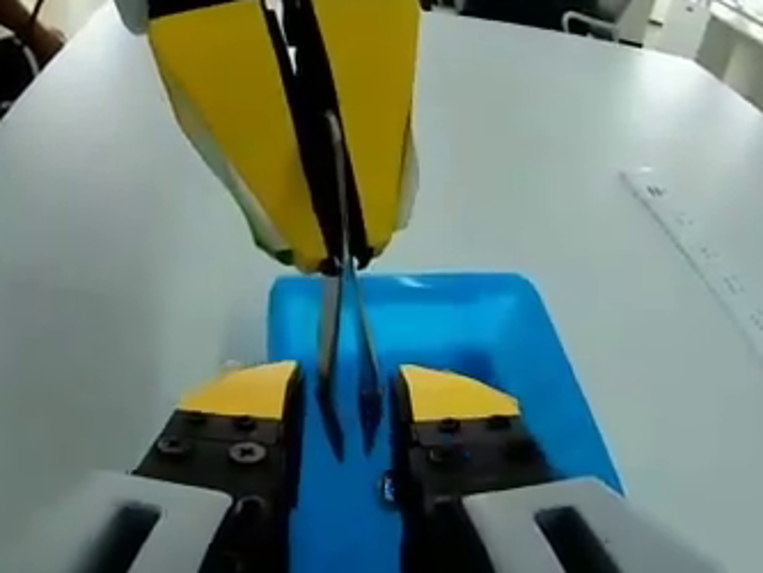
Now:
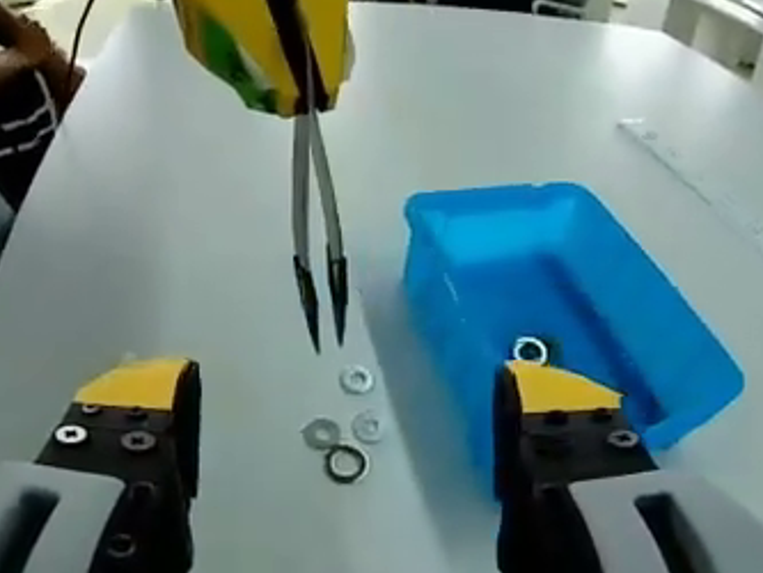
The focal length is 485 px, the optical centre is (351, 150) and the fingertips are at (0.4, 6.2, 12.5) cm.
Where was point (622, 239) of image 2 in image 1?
[554, 345]
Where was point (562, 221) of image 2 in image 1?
[497, 318]
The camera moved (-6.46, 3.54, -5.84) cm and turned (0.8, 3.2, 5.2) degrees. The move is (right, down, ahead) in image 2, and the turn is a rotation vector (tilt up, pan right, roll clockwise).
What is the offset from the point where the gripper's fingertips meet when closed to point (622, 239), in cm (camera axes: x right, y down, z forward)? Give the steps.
Same point in image 1: (554, 345)
Lens distortion: too large to triangulate
Depth ≈ 23.9 cm
Right of the camera ≈ 15.2 cm
Down from the camera ≈ 5.0 cm
Offset = (right, down, depth) - fingertips = (15.2, 5.0, 23.9) - (0.4, 6.2, 12.5) = (14.8, -1.2, 11.4) cm
Would the fingertips close on that exact spot? no
